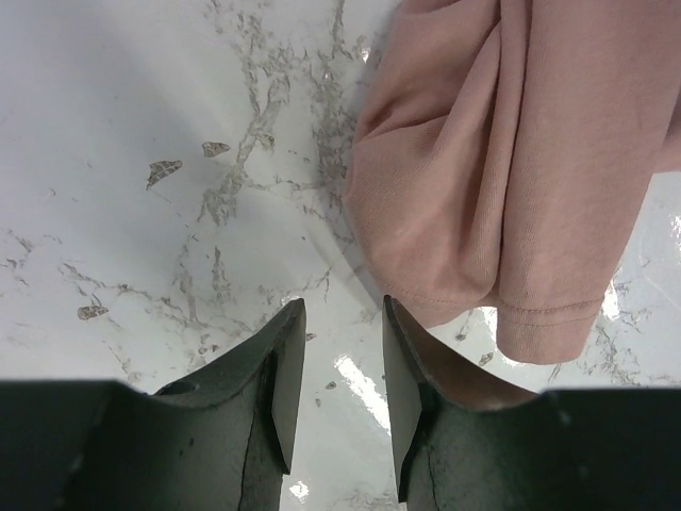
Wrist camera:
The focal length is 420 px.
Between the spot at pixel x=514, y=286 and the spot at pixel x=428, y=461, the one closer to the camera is the spot at pixel x=428, y=461.
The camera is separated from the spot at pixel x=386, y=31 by six inches.
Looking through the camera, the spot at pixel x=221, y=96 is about six inches away.
